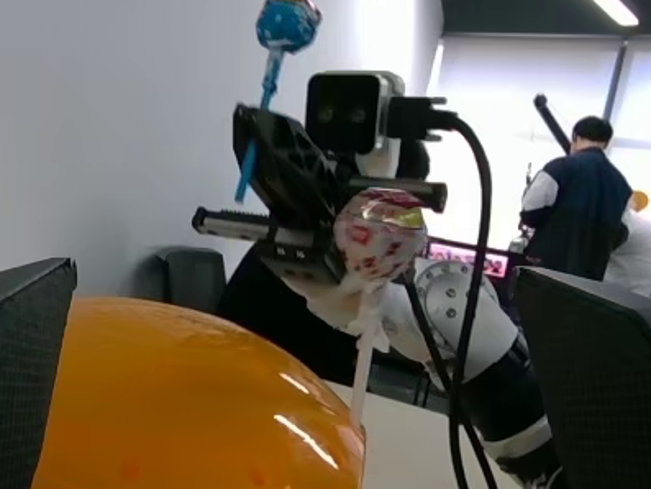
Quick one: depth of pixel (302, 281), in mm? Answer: approx. 318 millimetres
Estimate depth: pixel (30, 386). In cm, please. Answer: approx. 7.9 centimetres
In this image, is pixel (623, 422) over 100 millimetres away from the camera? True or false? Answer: false
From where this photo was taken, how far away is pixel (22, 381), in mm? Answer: approx. 75 millimetres
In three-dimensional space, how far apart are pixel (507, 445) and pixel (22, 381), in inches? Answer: approx. 13.8 inches
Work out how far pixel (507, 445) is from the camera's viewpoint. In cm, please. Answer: approx. 38.1 centimetres
